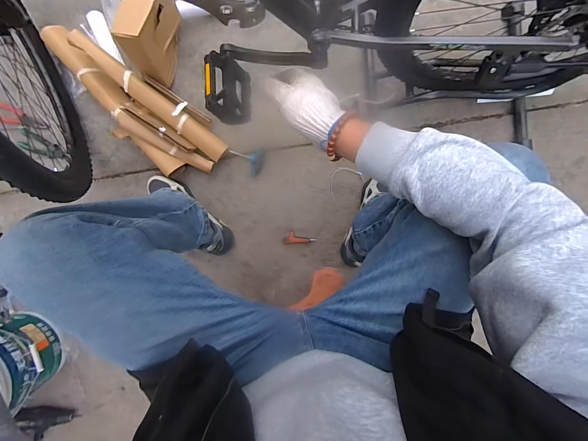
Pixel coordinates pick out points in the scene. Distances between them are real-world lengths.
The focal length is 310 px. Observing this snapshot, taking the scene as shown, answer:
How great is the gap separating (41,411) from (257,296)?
0.748m

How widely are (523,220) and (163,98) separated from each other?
83.1 cm

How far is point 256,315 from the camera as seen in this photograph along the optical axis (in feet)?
1.714

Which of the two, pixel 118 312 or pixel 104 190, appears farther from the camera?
pixel 104 190

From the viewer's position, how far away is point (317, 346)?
444mm

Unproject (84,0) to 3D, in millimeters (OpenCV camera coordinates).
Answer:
(-606, -637, 883)

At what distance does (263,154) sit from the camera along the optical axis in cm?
88.1

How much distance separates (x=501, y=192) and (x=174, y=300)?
1.438ft

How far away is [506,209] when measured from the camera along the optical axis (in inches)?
11.75

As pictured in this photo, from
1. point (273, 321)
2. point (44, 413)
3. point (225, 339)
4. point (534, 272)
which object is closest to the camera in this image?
point (534, 272)

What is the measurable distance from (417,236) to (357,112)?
1.831 ft

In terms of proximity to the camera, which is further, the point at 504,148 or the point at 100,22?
the point at 100,22

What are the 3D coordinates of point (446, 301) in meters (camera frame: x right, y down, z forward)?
(0.209, 0.111, 0.420)

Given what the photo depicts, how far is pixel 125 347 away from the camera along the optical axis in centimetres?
43.8

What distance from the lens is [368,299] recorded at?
48.9cm

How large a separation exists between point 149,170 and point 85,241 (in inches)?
21.84

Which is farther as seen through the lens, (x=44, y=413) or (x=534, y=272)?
(x=44, y=413)

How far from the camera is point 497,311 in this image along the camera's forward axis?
0.948 feet

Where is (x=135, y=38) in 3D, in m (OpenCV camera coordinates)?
(-0.361, -0.413, 0.694)

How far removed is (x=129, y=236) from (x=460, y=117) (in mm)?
876

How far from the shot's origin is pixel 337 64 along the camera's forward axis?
2.949ft

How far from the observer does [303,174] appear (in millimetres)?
855

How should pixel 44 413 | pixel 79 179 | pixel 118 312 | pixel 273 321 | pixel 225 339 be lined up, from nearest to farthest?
pixel 118 312
pixel 225 339
pixel 273 321
pixel 79 179
pixel 44 413
